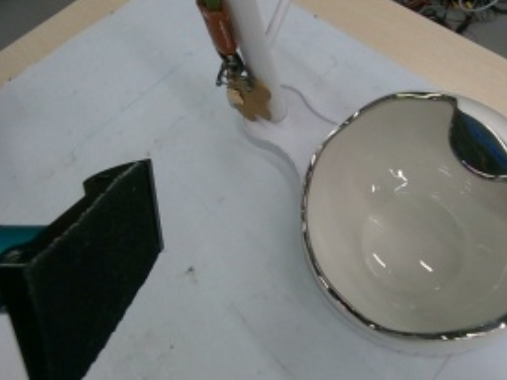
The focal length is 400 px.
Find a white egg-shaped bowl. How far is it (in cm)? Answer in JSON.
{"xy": [421, 220], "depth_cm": 27.2}
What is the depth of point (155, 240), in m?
0.09
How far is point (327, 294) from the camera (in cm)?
20.6
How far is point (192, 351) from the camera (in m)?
0.27
